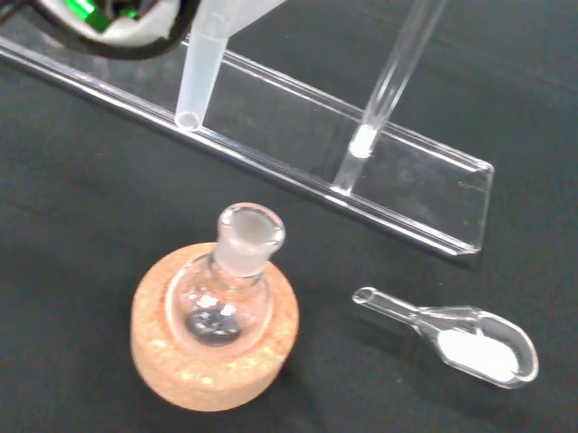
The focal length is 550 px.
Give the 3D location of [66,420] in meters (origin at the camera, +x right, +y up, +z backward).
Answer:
(-0.098, -0.089, -0.242)

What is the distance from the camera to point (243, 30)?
46.5 centimetres

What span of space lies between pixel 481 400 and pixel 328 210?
0.470ft

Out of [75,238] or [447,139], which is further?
[447,139]

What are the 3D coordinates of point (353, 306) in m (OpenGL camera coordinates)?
(0.036, -0.051, -0.318)

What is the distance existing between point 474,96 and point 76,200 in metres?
0.347

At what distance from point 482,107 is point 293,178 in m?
0.213

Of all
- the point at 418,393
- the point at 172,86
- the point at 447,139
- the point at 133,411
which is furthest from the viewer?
the point at 447,139

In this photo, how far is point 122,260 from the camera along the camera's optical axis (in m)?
0.299

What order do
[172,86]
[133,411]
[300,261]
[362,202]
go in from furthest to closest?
[172,86]
[362,202]
[300,261]
[133,411]

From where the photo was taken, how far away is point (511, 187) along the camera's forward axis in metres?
0.424

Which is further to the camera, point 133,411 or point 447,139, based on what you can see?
point 447,139

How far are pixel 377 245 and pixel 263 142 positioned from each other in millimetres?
107

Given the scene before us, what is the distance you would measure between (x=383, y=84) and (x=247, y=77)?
12.2 cm

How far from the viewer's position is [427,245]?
361 mm

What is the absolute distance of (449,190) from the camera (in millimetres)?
396

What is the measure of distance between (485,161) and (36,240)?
317mm

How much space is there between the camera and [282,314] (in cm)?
26.7

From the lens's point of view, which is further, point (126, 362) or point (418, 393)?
point (418, 393)

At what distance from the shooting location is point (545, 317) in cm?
35.0

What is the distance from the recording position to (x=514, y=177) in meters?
0.432

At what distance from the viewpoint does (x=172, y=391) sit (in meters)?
0.248

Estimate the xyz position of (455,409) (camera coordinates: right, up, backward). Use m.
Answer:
(0.086, -0.102, -0.293)
